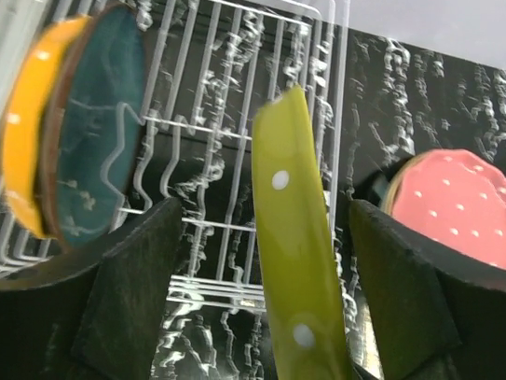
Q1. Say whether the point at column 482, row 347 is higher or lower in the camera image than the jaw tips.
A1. lower

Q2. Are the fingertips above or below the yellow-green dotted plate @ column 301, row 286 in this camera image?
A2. above

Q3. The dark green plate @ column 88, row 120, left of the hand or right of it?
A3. left

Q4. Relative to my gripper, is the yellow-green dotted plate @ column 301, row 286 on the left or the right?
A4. right

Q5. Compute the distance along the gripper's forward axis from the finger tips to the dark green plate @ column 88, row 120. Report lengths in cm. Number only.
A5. 13.5

